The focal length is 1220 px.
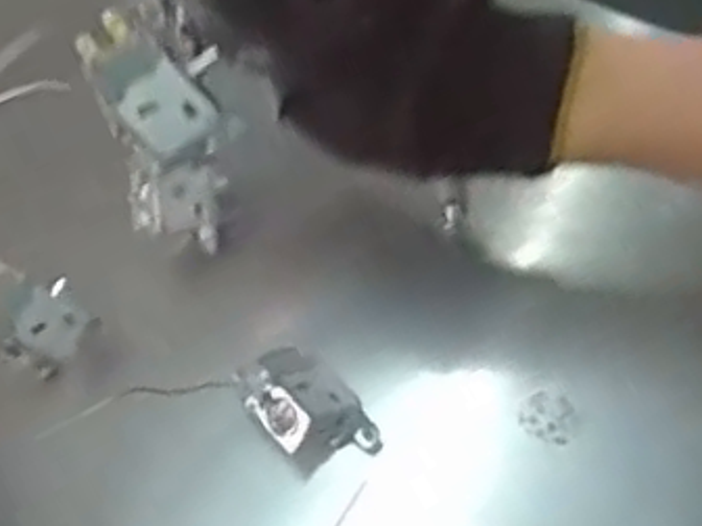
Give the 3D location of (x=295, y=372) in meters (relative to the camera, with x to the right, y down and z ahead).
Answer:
(-0.025, 0.050, 0.569)

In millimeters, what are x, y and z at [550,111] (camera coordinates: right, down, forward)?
(76, -57, 458)

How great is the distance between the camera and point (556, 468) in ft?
2.06

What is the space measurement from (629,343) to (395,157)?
0.20 m

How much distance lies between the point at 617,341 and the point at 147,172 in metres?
0.24

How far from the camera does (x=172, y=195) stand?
579 millimetres

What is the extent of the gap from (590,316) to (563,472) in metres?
0.08

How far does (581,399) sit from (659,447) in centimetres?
4.5

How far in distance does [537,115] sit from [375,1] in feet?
0.25

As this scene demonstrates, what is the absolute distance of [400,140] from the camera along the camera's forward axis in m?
0.46

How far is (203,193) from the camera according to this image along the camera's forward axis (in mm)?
585

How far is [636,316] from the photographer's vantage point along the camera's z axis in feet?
1.99

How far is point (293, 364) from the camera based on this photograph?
0.58 meters

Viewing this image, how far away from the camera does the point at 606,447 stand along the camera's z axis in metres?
0.62

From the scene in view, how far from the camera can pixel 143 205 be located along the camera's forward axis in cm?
58.3

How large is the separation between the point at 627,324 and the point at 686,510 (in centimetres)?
9.6

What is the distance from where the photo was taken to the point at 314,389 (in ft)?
1.85

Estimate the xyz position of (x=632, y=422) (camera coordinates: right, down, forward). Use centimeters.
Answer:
(14.1, 8.0, 60.8)
